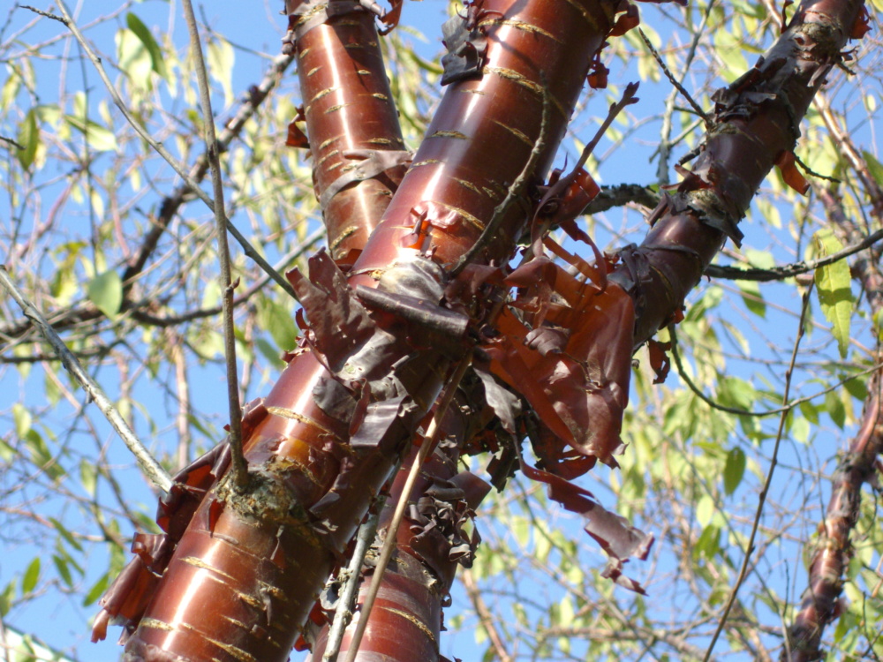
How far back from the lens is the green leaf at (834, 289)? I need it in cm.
89.7 cm
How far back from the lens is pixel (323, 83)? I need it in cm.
82.5 cm
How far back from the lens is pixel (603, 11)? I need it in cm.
64.5 cm
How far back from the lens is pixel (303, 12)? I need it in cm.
84.4 cm
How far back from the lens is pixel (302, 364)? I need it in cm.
59.5 cm
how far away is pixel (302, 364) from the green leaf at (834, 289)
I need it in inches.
17.7 in
